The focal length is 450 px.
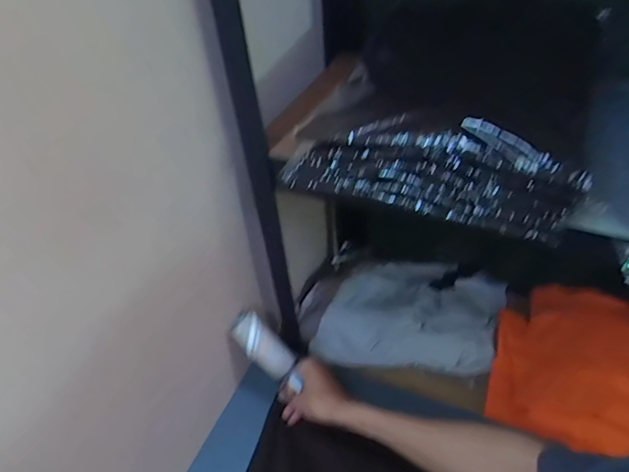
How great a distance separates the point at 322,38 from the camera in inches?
28.76

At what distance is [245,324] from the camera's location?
2.200 feet

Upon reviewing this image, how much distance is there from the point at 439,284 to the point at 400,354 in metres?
0.209

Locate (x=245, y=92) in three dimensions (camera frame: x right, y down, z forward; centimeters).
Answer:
(-7.4, -15.5, 48.5)

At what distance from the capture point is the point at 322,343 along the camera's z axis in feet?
2.813

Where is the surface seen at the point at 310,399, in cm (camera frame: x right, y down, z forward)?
(-0.5, 23.7, 64.9)

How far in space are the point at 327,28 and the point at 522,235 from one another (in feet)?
1.621

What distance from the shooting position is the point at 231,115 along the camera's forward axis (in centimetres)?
52.7

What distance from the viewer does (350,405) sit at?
60.5 centimetres

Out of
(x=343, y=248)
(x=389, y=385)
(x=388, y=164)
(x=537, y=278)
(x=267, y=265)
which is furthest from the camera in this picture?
(x=343, y=248)

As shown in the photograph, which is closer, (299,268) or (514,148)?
(514,148)

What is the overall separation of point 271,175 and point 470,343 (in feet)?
1.605

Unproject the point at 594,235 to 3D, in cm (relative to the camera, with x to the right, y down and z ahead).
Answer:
(24.3, 0.0, 38.9)

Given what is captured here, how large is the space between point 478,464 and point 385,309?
40.0 centimetres

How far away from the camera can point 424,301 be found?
2.943ft

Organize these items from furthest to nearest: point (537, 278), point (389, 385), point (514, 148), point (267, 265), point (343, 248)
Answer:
point (343, 248), point (537, 278), point (389, 385), point (267, 265), point (514, 148)

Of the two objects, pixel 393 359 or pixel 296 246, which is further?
pixel 296 246

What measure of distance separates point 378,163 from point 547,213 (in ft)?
0.494

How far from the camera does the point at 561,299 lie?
2.602 feet

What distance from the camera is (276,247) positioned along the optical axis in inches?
25.59

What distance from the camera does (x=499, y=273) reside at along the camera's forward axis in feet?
3.076

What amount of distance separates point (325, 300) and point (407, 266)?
21.2 cm

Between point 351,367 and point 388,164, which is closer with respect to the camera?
point 388,164
